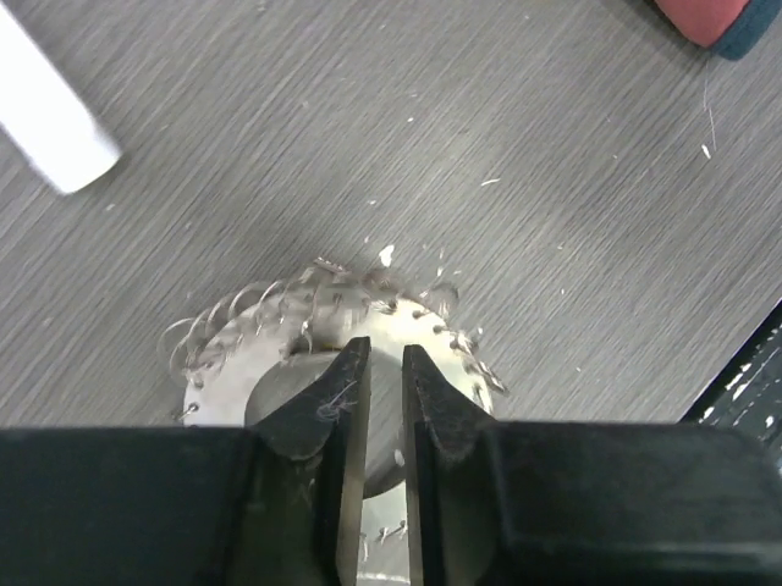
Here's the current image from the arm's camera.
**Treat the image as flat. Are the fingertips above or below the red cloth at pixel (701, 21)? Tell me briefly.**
In the image, the fingertips are below the red cloth at pixel (701, 21).

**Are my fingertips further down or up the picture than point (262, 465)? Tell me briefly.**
In the picture, the fingertips appear further up.

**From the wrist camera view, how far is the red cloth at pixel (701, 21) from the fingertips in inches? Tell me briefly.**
8.8 inches from the fingertips.

